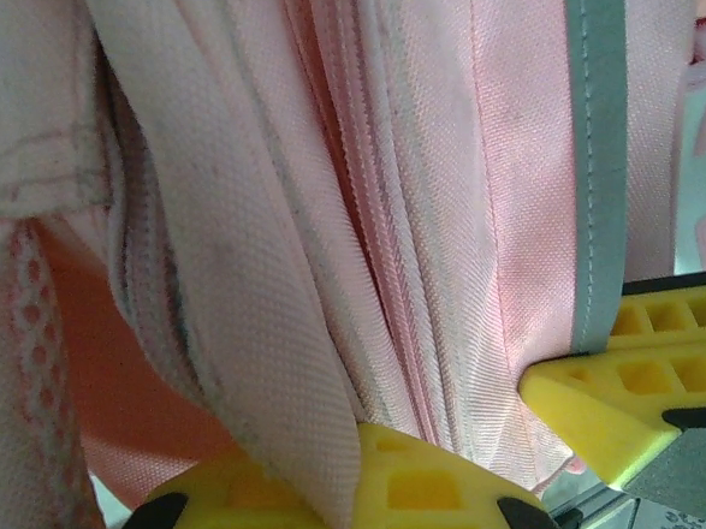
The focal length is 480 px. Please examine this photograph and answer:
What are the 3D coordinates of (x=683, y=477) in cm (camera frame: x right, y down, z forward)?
(8.7, 5.6, 12.4)

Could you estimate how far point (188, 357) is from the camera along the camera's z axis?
0.214ft

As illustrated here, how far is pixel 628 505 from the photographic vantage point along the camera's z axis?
2.222ft

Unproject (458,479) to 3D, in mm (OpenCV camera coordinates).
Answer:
(15, 31, 69)

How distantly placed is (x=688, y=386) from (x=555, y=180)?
0.066 m

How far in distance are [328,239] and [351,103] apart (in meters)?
0.023

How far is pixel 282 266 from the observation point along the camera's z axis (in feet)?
0.207

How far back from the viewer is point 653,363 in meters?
0.128

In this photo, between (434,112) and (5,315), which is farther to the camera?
(434,112)

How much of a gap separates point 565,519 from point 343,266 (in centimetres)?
58.6

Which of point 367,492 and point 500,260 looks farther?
point 500,260

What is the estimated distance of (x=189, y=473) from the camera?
6.9 cm

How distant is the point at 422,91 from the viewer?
0.282 feet

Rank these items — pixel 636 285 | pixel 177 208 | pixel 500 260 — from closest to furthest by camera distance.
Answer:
1. pixel 177 208
2. pixel 500 260
3. pixel 636 285

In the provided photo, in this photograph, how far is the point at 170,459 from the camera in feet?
0.317

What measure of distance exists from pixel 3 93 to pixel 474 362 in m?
0.106

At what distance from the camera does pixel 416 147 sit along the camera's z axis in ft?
0.290

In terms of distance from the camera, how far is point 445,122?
93 mm

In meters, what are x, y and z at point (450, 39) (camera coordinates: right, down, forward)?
(0.018, -0.043, 0.090)

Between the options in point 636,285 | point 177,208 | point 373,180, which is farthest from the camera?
point 636,285

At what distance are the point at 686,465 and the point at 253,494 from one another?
11.5 cm

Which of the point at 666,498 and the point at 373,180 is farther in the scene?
the point at 666,498

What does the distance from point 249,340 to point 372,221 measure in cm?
3.6
